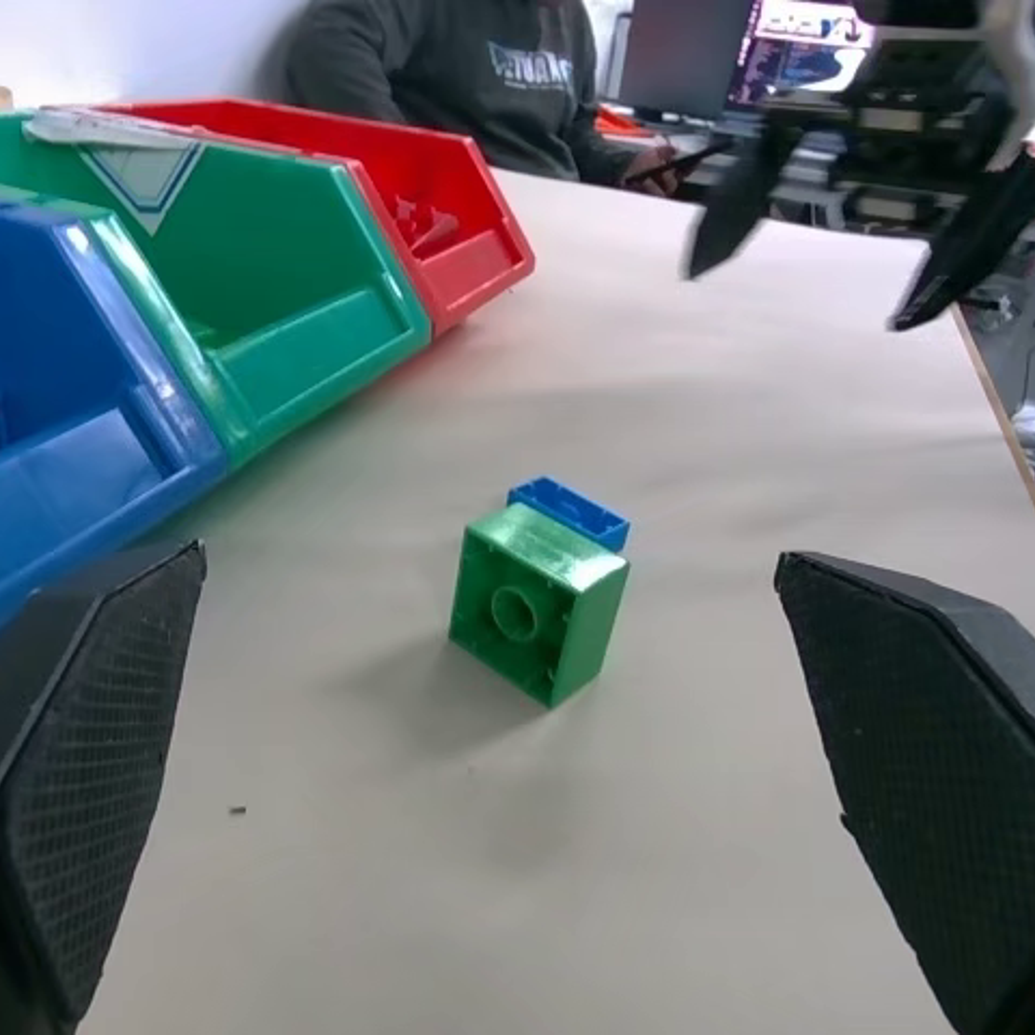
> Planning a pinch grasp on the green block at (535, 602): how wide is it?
roughly 35 millimeters
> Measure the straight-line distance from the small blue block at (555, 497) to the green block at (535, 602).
They're about 47 millimeters apart.
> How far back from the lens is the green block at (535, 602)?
It's about 170 millimeters away.
